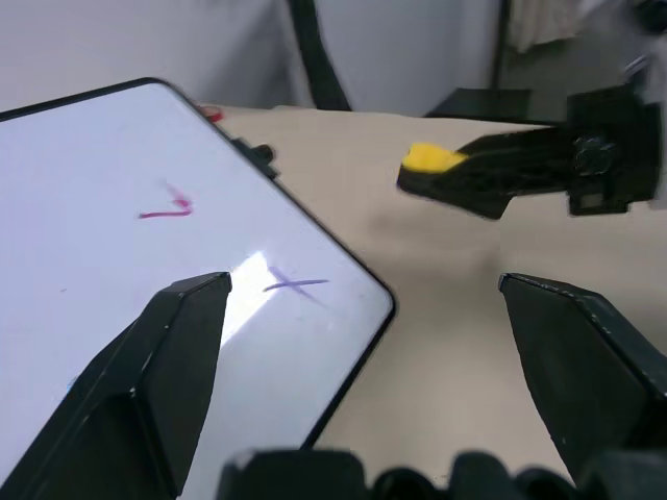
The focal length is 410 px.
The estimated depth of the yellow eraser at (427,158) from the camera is 23.4 cm.
